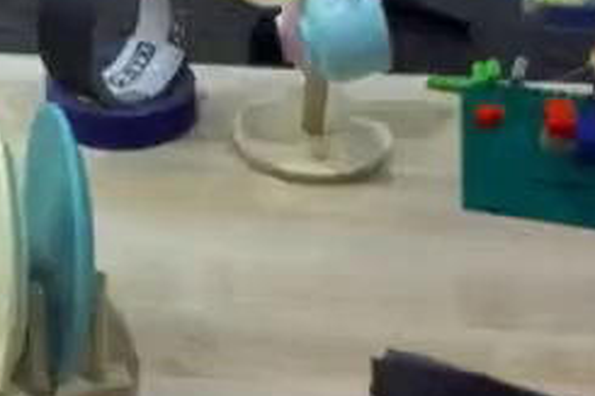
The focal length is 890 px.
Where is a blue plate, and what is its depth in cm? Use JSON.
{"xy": [61, 241], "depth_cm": 32.9}
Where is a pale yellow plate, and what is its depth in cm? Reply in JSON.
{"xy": [1, 198], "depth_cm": 32.0}
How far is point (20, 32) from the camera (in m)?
2.668
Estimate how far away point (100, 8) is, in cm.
49.7
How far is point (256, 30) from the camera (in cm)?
261.8
